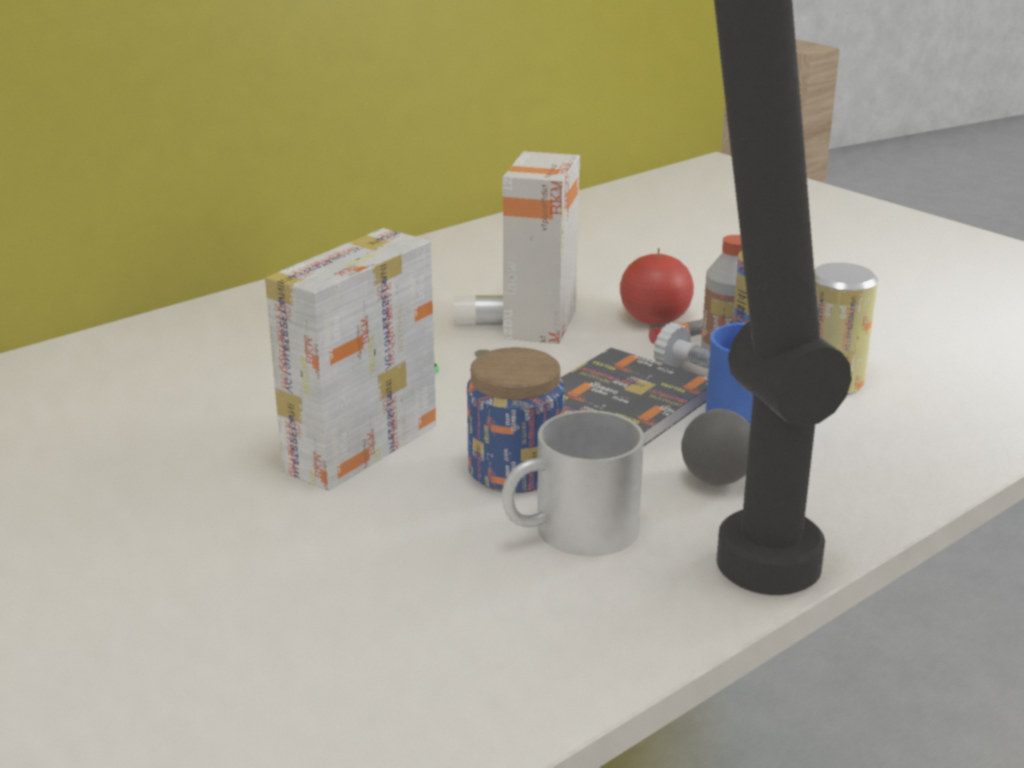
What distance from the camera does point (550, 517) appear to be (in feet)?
3.57

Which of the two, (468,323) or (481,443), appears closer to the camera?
(481,443)

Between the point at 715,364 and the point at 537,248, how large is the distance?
258mm

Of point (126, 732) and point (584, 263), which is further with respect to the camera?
point (584, 263)

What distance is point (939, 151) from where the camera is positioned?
4686 mm

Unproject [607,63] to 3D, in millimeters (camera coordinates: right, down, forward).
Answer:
(135, -454, 1884)

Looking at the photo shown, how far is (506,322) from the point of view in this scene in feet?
4.79

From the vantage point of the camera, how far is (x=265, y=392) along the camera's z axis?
135.4 centimetres

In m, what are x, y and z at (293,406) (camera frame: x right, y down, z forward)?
(-0.191, 0.020, 1.164)

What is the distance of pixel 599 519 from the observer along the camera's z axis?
3.518ft

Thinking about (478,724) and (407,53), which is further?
(407,53)

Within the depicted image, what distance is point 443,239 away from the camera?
175.2cm

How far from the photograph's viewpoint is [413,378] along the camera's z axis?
123.7 centimetres

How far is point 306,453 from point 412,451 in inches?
4.37

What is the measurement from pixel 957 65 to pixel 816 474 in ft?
13.41

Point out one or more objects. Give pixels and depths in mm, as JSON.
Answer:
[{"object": "jar", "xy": [509, 412], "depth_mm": 1134}, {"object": "box", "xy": [352, 355], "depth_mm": 1156}]

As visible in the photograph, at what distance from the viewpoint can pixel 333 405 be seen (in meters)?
1.15

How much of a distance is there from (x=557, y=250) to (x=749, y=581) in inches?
19.48
